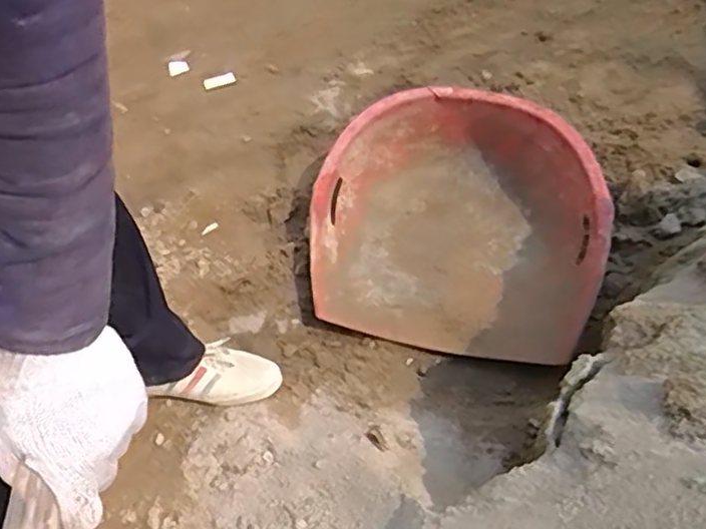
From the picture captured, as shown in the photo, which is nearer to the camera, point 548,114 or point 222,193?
point 548,114

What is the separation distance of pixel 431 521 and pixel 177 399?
0.40 m

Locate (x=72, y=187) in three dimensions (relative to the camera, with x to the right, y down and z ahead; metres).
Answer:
(-0.137, -0.037, 0.312)

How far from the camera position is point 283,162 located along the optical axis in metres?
1.21

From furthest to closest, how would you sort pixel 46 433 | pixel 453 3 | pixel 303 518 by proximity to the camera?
pixel 453 3 > pixel 303 518 > pixel 46 433

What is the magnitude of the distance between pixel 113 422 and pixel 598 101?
3.914 feet

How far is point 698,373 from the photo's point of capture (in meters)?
0.57

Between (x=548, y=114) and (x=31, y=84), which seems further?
(x=548, y=114)

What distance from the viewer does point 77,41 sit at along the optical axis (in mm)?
280

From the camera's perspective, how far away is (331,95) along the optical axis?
4.280 ft

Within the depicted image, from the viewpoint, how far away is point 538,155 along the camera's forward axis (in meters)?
1.08

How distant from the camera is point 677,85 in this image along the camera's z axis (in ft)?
4.28

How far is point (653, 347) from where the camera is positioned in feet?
2.04

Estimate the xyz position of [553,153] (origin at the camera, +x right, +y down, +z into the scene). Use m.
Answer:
(0.312, -0.173, 1.051)

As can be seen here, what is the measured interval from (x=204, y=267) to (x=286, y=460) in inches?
15.33

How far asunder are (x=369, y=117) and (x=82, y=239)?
784mm

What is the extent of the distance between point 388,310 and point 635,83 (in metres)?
0.69

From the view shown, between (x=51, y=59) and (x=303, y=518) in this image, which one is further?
(x=303, y=518)

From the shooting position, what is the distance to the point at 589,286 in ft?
3.18

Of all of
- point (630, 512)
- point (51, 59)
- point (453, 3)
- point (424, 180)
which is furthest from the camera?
point (453, 3)

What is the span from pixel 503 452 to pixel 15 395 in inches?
23.39

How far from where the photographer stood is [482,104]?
3.543 feet

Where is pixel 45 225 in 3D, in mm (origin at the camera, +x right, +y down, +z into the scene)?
(-155, -19, 321)
